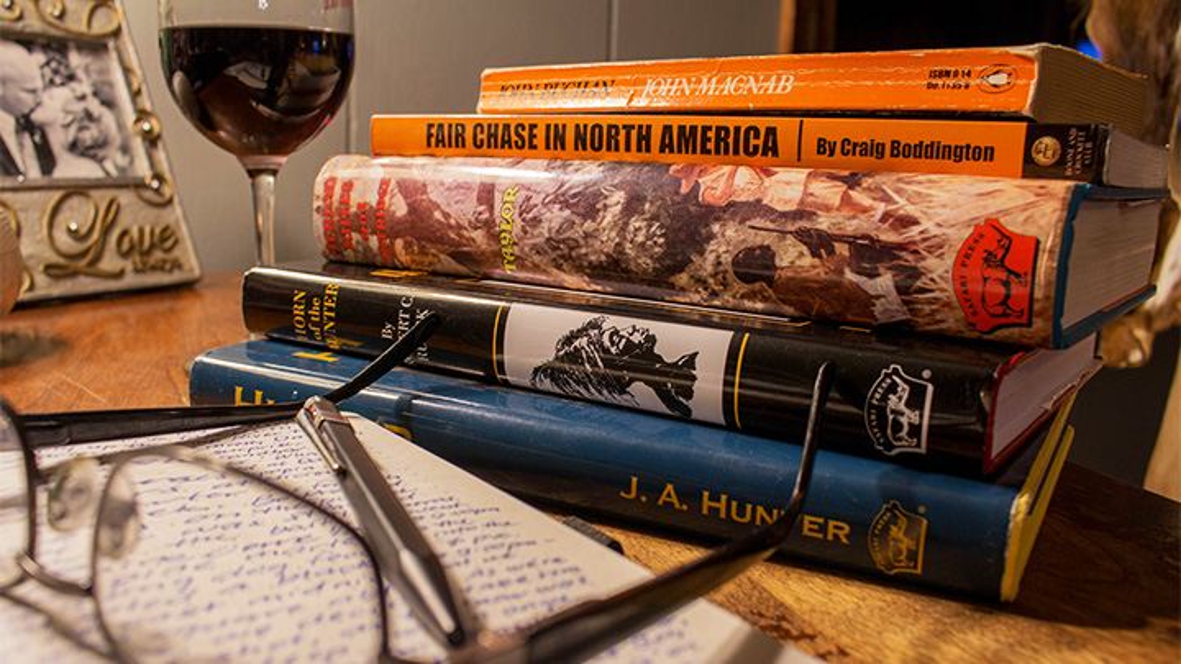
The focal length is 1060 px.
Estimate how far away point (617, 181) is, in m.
0.359
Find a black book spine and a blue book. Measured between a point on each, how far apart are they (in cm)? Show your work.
Black book spine: at (656, 358), depth ≈ 32.1 cm
Blue book: at (688, 471), depth ≈ 30.2 cm
Gap across the image ≈ 3.3 cm
Depth gap = 32.1 − 30.2 = 1.9 cm
Distance = √(gap across the image² + depth gap²) = √(3.3² + 1.9²) = 3.8 cm
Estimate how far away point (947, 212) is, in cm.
30.4
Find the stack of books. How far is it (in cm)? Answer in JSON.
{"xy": [742, 287], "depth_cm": 33.9}
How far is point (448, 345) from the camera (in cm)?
36.1
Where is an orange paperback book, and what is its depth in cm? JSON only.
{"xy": [796, 146], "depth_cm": 34.1}
